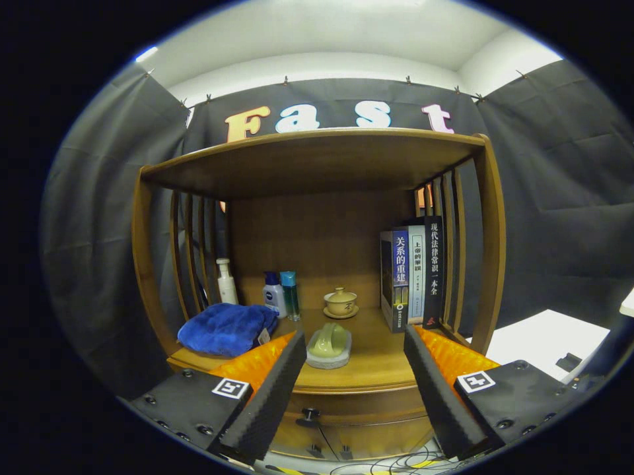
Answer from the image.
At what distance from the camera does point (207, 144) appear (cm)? 105cm
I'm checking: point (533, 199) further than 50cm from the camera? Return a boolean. true
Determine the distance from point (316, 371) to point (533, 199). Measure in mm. 1319mm
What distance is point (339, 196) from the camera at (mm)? 604mm
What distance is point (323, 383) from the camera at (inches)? 10in
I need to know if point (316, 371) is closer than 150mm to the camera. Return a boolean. false
